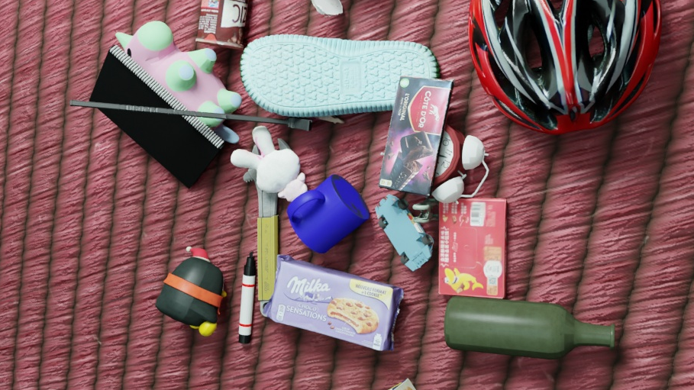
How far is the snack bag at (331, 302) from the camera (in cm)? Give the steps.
Endpoints: (273, 286), (395, 321)
Physical span ≈ 18.3 cm
Span in pixels = √((395 − 273)² + (321 − 286)²) = 127 px
Focal length ≈ 700 px
Depth = focal length × physical span ÷ span in pixels = 700 × 18.3 ÷ 127 = 100.9 cm
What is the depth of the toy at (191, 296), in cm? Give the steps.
Endpoints: (206, 250), (168, 316)
Physical span ≈ 11.7 cm
Span in pixels = √((206 − 168)² + (316 − 250)²) = 76 px
Depth = focal length × physical span ÷ span in pixels = 700 × 11.7 ÷ 76 = 107.8 cm
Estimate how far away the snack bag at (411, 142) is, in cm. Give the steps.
Endpoints: (426, 78), (403, 191)
Physical span ≈ 15.0 cm
Span in pixels = √((426 − 403)² + (191 − 78)²) = 115 px
Depth = focal length × physical span ÷ span in pixels = 700 × 15.0 ÷ 115 = 91.3 cm
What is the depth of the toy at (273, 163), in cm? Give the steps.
Endpoints: (236, 149), (294, 199)
Physical span ≈ 11.1 cm
Span in pixels = √((294 − 236)² + (199 − 149)²) = 77 px
Depth = focal length × physical span ÷ span in pixels = 700 × 11.1 ÷ 77 = 100.9 cm
